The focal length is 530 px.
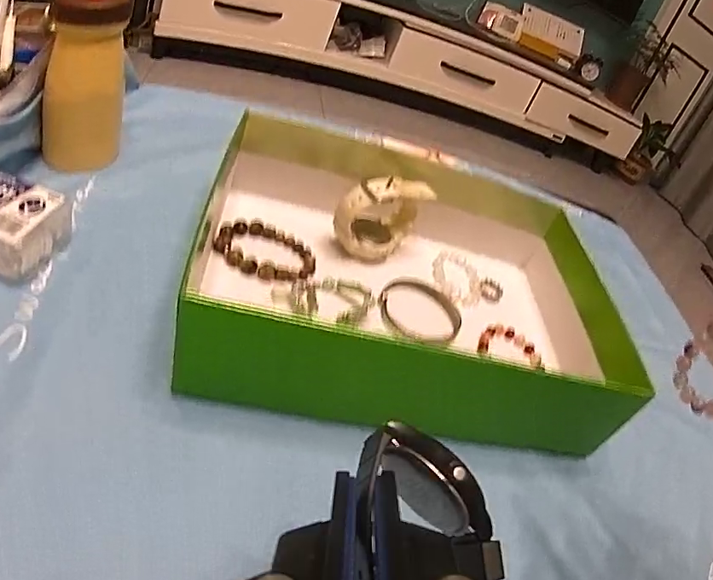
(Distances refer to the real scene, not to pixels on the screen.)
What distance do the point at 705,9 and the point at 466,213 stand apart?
8.421 ft

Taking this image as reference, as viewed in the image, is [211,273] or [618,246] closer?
[211,273]

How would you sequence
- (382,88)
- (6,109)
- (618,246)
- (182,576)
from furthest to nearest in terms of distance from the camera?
(382,88) → (618,246) → (6,109) → (182,576)

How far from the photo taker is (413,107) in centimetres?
196.3

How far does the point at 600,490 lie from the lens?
30.5 centimetres

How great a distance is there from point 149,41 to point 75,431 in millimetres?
1875

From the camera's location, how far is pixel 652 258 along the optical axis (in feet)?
5.977

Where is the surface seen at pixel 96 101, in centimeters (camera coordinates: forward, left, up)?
(34.6, 19.5, 14.9)

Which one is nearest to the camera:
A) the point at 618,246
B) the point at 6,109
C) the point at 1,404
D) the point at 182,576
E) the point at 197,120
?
the point at 182,576

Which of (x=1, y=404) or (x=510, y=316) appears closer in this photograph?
(x=1, y=404)

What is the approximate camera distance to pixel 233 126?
1.600ft

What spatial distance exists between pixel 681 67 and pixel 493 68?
3.861 feet

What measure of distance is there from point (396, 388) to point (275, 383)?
0.061 meters

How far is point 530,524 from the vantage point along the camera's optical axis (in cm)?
27.0

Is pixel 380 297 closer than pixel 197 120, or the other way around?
pixel 380 297

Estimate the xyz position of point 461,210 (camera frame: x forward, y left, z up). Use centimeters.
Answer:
(42.6, -8.7, 6.7)

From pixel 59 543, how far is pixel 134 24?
1.936 metres

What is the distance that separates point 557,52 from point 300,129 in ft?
6.905

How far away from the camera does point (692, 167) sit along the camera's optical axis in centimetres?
236.0

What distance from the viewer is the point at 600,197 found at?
208.0 centimetres

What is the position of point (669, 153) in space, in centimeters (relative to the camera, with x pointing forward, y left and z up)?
(238.2, -165.3, 77.9)

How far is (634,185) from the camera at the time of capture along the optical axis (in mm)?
2452

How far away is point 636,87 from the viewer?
2.099 metres
